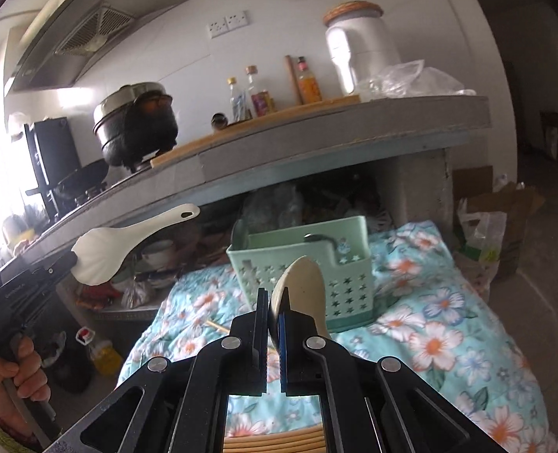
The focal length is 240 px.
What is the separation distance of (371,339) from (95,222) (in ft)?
2.15

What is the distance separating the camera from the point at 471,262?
0.51 m

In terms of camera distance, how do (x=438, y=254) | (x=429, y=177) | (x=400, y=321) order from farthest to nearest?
1. (x=429, y=177)
2. (x=438, y=254)
3. (x=400, y=321)

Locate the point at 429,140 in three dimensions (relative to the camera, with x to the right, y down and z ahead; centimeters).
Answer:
(30.4, -17.7, 39.3)

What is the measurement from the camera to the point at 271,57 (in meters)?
0.77

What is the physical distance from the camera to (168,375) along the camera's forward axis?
6.0 cm

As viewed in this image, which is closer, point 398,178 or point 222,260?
point 398,178

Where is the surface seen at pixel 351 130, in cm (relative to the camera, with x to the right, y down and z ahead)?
(12.2, -16.3, 36.8)

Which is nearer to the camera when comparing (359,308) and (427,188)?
(359,308)

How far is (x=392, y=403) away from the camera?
0.154 ft

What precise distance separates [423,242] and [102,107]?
2.960 feet

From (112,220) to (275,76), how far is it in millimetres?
763

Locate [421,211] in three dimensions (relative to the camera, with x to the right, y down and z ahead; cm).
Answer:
(31.5, -3.6, 46.2)

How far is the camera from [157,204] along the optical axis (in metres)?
0.45

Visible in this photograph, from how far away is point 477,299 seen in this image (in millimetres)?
240

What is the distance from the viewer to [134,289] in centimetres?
77.0

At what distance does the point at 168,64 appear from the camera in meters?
0.80

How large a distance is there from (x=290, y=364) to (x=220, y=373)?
24mm

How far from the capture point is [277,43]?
2.437ft

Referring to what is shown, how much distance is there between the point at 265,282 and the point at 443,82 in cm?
59.6

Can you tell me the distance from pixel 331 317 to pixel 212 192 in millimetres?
336

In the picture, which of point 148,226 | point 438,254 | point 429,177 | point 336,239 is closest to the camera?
point 148,226

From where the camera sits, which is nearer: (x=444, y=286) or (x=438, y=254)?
(x=444, y=286)
